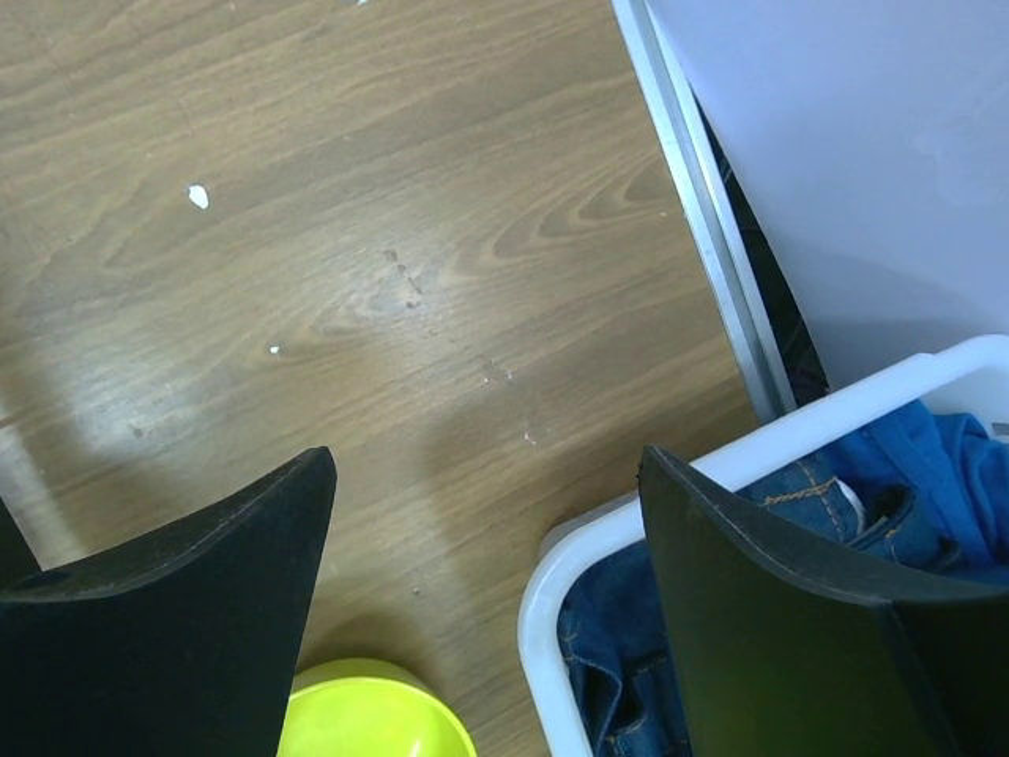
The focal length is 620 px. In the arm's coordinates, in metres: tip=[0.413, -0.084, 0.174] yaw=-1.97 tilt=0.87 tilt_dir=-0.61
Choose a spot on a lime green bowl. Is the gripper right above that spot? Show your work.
Lime green bowl: pixel (352, 708)
Going straight down, the gripper lands at: (419, 414)
Error right in the picture ≈ -0.035 m
Error up in the picture ≈ -0.141 m
Picture right, in the arm's axes = (cos(yaw), sin(yaw)) = (cos(-1.97), sin(-1.97)) = (-0.389, -0.921)
Picture up, in the arm's axes = (-sin(yaw), cos(yaw)) = (0.921, -0.389)
Move = error right × picture right + error up × picture up = -0.035 × (-0.389, -0.921) + (-0.141) × (0.921, -0.389) = (-0.116, 0.087) m
Goal = tip + move = (0.413, -0.084) + (-0.116, 0.087) = (0.297, 0.003) m
Length of the move = √((-0.116)² + 0.087²) = 0.145 m
Lined up (within 0.02 m)? 0.145 ≥ 0.02, so no
